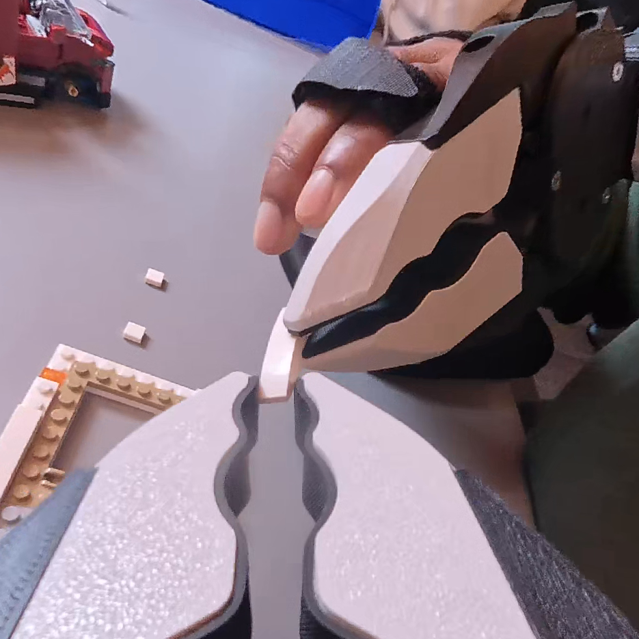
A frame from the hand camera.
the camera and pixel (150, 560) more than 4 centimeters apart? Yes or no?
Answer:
Yes.
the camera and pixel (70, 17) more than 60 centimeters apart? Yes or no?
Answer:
No.
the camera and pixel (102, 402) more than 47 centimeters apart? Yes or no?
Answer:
No.
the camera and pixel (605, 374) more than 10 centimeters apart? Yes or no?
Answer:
Yes.
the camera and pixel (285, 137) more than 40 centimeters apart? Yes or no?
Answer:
No.
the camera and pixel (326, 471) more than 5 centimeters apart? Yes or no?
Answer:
Yes.
